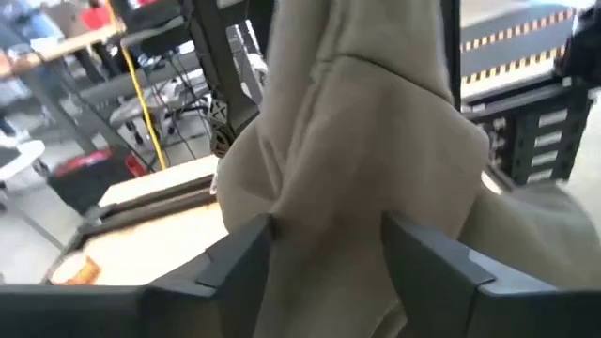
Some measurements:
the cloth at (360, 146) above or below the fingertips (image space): Above
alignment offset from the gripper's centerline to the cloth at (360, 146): Right: 1.1 centimeters; up: 2.5 centimeters
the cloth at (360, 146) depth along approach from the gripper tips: 1.4 centimeters
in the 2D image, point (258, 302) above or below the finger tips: Below
